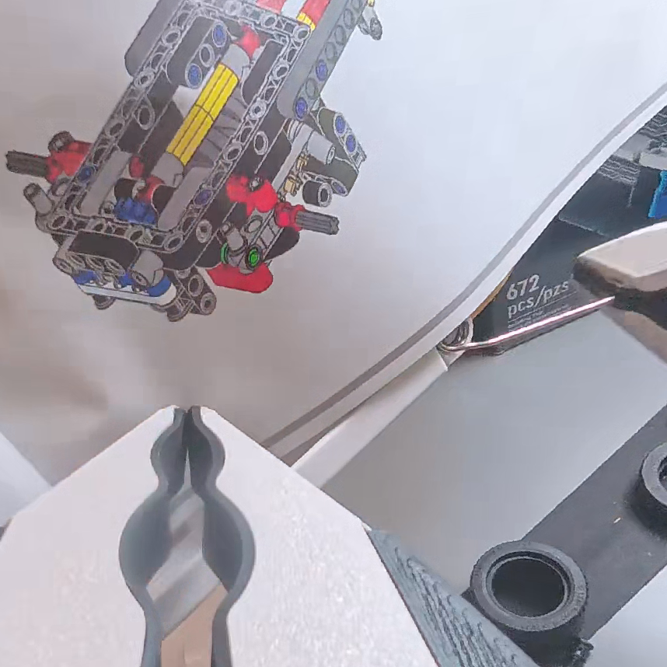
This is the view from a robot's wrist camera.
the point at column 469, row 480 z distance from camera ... 33.5 centimeters
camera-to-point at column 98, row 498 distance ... 9.2 centimeters
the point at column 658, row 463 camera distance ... 30.6 centimeters
